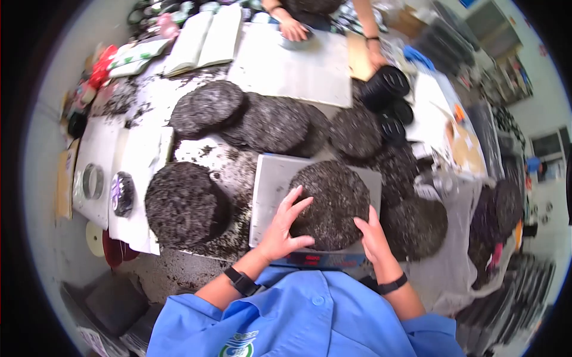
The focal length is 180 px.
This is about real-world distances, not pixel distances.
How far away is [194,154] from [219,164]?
0.11m

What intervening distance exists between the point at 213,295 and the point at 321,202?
30.1 cm

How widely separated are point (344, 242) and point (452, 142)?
2.266 ft

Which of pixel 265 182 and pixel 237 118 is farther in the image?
pixel 237 118

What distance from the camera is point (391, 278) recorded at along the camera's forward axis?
0.31m

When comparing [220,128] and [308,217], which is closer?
[308,217]

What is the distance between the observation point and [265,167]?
43.9 centimetres

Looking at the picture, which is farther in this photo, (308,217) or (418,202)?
(418,202)

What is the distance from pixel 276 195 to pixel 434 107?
0.87m

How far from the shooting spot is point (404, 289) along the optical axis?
28.4 centimetres

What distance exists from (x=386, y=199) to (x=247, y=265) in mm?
544

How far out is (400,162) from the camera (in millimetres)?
667

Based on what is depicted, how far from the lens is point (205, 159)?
22.73 inches

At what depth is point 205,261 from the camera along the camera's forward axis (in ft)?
3.58

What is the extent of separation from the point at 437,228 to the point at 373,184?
1.008 ft

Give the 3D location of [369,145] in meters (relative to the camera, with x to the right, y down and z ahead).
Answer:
(0.252, -0.144, 0.647)

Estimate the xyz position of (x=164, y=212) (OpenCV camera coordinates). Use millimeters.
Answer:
(-316, 65, 326)

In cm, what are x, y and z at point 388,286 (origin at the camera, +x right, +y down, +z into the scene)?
(18.2, 21.7, 31.0)

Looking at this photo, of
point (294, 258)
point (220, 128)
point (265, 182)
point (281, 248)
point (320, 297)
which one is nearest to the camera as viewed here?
point (320, 297)

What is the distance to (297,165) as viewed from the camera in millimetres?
446

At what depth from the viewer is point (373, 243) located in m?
0.35

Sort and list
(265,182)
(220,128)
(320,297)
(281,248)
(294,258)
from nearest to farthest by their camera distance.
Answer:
(320,297), (281,248), (265,182), (294,258), (220,128)

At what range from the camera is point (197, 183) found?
35.3cm
